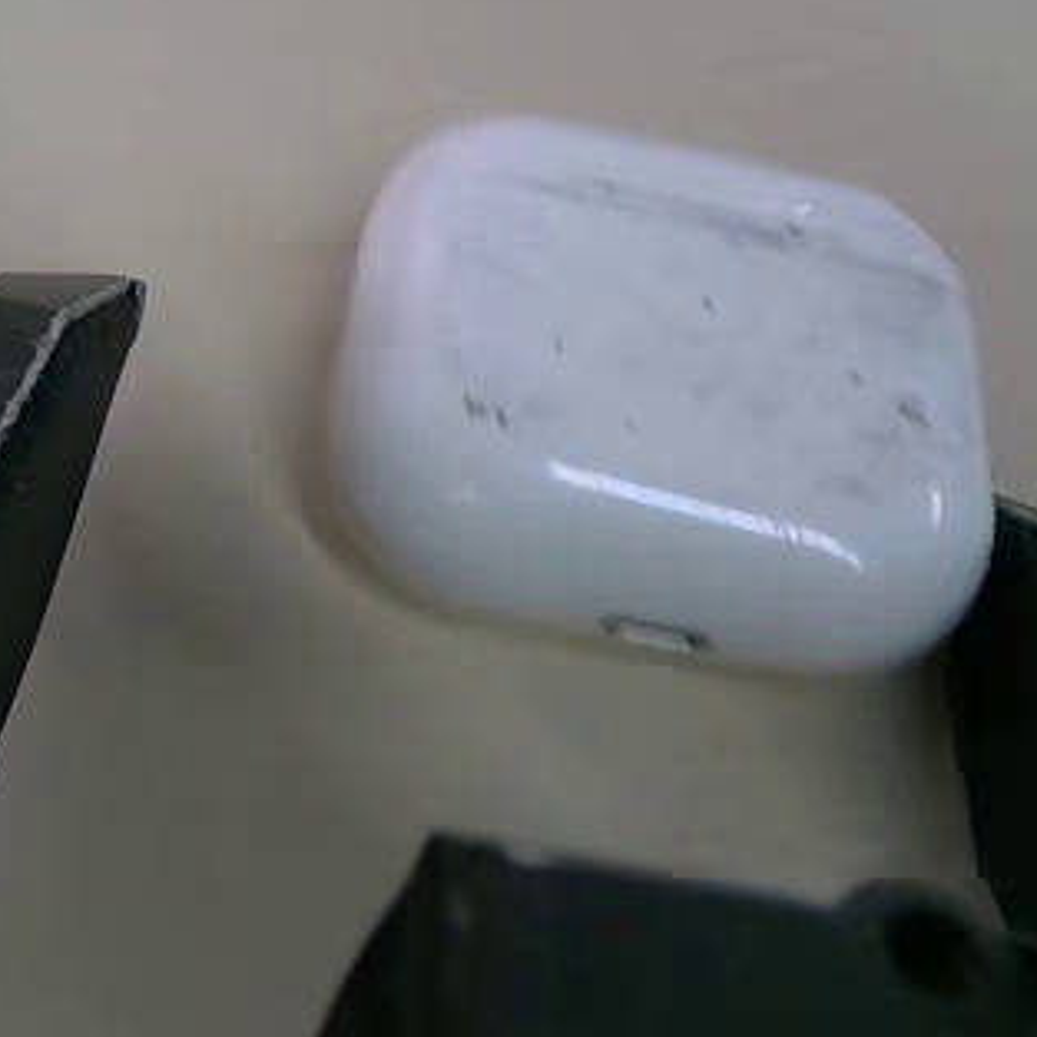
I'm about to grab the earbud case. How wide is it? Use inches.
Answer:
1.8
Compute the depth of the earbud case in camera coordinates. Use inches.
Answer:
3.5
